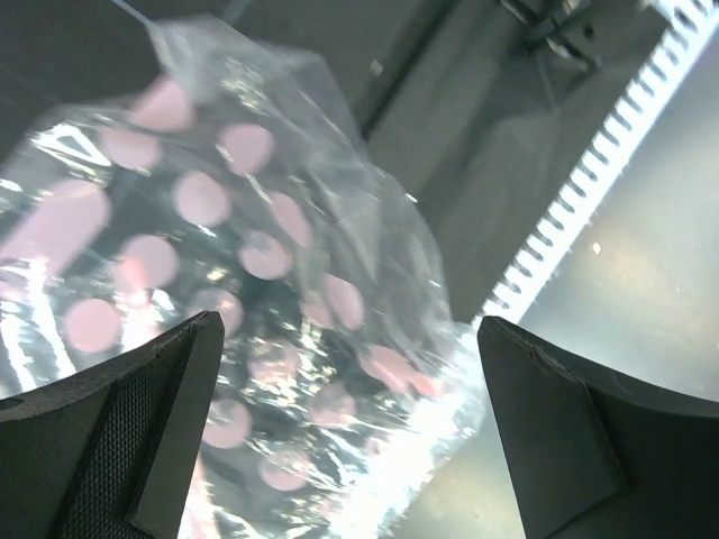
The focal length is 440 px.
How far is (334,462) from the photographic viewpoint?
0.808ft

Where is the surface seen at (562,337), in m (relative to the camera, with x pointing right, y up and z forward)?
(0.118, -0.038, 0.256)

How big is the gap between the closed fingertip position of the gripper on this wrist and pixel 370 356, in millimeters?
95

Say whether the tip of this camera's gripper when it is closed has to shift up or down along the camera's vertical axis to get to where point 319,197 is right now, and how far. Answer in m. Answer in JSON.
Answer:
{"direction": "up", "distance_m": 0.056}

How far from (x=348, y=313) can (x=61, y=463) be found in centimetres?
17.2

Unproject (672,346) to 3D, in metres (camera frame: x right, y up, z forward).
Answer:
(0.191, -0.046, 0.267)

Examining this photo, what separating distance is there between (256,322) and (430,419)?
0.113 meters

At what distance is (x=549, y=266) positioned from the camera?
9.74 inches

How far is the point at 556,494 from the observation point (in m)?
0.094

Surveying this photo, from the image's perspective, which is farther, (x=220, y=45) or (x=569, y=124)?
(x=569, y=124)

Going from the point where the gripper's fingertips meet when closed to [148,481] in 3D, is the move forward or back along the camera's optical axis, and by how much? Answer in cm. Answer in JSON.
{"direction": "back", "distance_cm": 5.4}

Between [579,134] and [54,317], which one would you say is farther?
[579,134]

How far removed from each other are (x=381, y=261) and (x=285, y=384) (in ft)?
0.273

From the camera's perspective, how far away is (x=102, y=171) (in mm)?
208

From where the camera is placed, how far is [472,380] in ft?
0.825

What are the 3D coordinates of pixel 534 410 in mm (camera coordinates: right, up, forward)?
(41, -33, 104)

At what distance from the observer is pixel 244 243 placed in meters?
0.222

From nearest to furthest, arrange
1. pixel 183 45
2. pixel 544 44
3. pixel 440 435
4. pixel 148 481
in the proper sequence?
1. pixel 148 481
2. pixel 183 45
3. pixel 544 44
4. pixel 440 435

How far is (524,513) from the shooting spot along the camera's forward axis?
11.4cm

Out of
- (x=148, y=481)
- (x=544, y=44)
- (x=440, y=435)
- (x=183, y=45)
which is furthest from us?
(x=440, y=435)

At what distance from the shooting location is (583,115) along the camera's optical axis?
0.237 metres

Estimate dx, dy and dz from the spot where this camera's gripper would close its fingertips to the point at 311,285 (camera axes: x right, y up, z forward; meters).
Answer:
(-0.022, 0.011, 0.081)

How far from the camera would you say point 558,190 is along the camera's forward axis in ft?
0.792

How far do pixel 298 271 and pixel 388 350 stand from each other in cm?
6.5

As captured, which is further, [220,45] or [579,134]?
[579,134]

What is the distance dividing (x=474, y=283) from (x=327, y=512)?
155mm

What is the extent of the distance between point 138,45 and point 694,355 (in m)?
0.353
